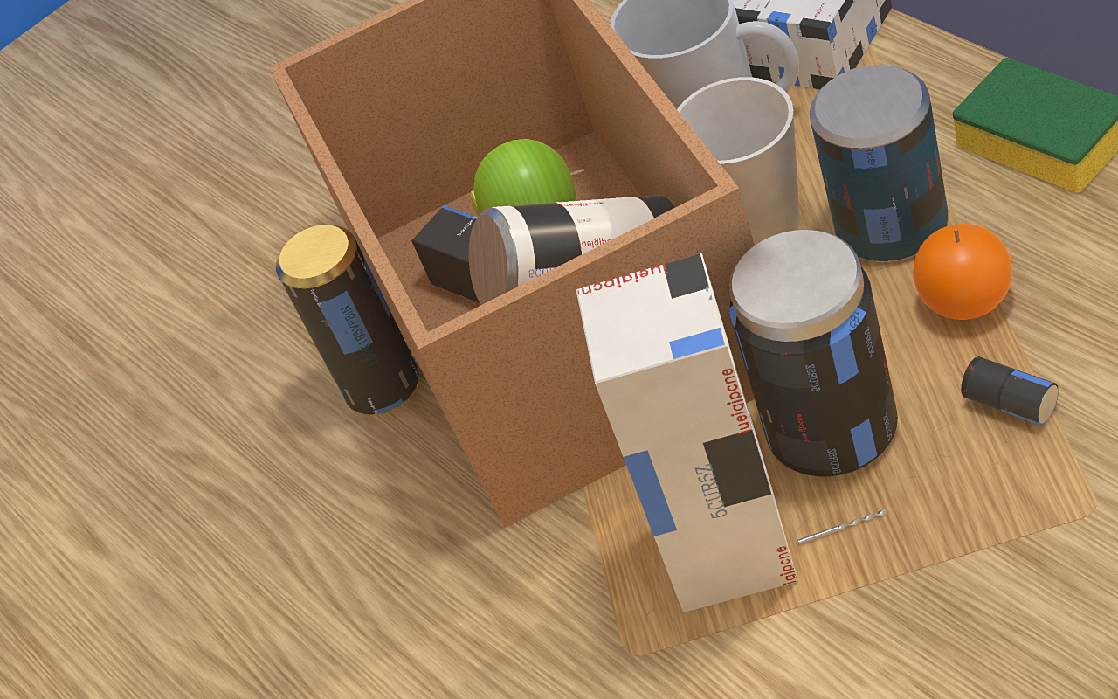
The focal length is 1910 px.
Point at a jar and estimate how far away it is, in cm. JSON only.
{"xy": [813, 352], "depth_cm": 104.5}
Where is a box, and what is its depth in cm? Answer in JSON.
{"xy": [686, 431], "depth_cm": 98.3}
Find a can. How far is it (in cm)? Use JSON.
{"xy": [348, 319], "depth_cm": 119.3}
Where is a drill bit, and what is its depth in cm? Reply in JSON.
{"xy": [840, 527], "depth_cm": 110.6}
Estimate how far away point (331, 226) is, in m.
1.193
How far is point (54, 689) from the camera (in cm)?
118.3
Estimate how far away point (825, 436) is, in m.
1.099
